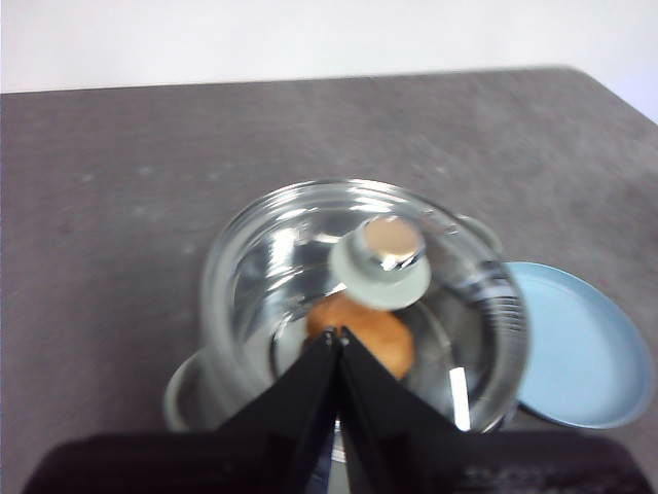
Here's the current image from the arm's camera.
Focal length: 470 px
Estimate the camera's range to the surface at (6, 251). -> approx. 0.474 m
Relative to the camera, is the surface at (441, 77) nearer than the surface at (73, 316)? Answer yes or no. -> no
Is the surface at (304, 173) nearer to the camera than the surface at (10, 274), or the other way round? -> the surface at (10, 274)
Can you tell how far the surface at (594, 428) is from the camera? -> approx. 0.438 m
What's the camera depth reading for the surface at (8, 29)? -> approx. 0.599 m
